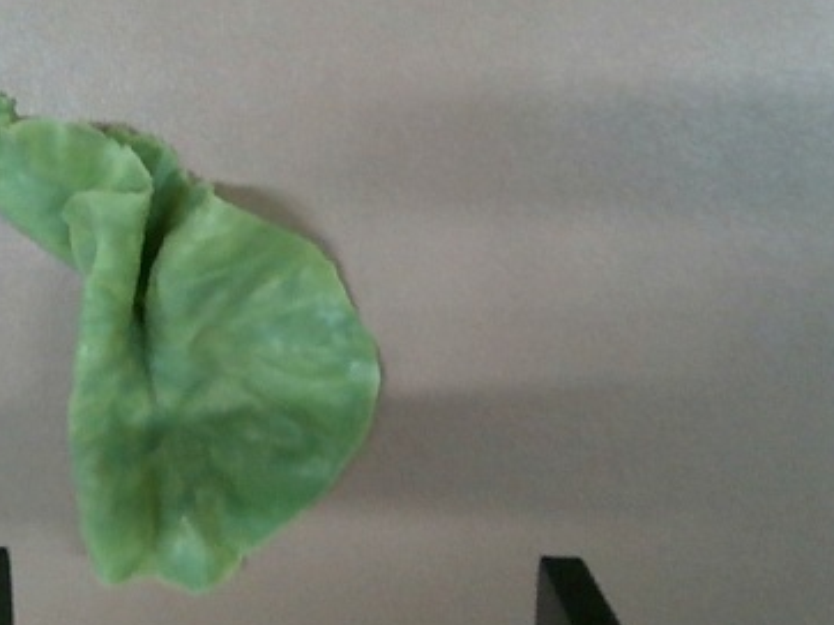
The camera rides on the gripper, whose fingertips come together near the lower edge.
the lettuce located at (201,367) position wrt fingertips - 2 centimeters to the left; 3 centimeters up; 7 centimeters forward
